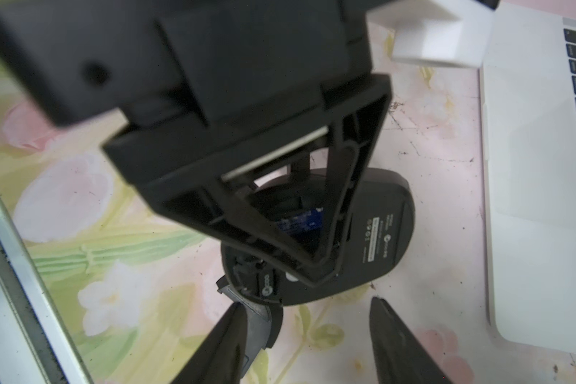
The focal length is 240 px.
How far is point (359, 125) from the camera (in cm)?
7.0
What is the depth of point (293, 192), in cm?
9.7
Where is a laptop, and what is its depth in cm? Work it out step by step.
Pixel: (568, 79)
Opposite edges: (568, 18), (568, 351)
Span in pixels = 351 - 18 = 333 px
True span ~ 30.8 cm
Distance = focal length * true span / span in pixels = 240 * 30.8 / 333 = 22.2 cm
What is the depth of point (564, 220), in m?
0.202
